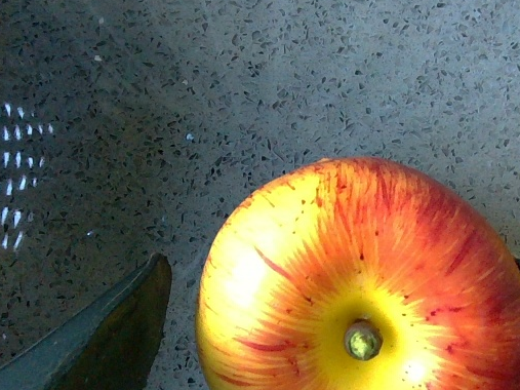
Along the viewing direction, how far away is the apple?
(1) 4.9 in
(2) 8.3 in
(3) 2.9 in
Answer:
3
